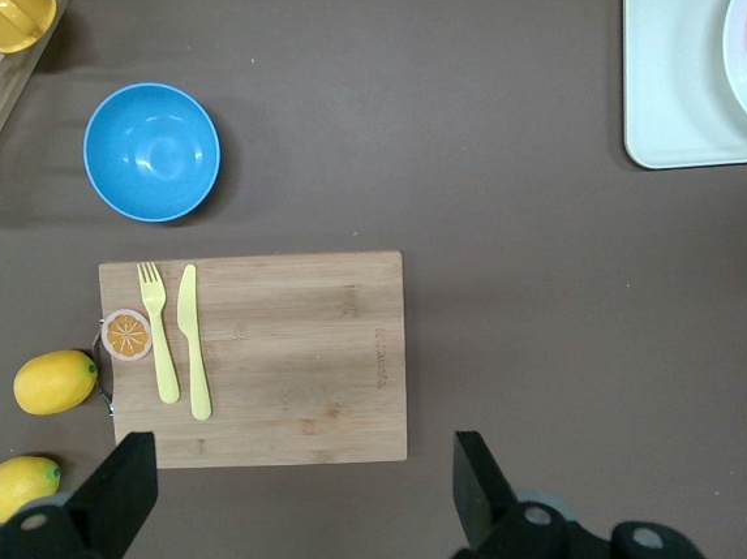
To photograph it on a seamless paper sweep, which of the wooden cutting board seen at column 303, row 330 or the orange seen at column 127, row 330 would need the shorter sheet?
the orange
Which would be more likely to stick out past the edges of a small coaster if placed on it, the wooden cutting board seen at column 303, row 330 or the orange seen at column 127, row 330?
the wooden cutting board
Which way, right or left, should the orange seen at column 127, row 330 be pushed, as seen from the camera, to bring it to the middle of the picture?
right
